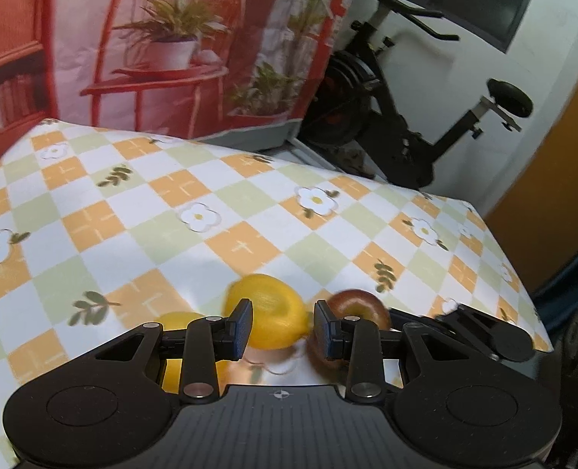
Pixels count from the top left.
What depth would a depth sensor at the camera report for point x=138, y=369? Tell me briefly.

Looks like 6.2 centimetres.

Give me the depth of the yellow lemon at x=276, y=313. Tell me briefly.

Roughly 18.7 centimetres.

What's the z-distance of the exercise bike at x=402, y=133 from the camera? Answer in a sentence.

It's 101.1 centimetres away.

Is the distance from the camera to point x=356, y=340 smaller than the distance from the camera to point x=105, y=387? Answer yes or no.

no

depth of point x=343, y=35
Answer in a sentence.

Its depth is about 104.9 centimetres.

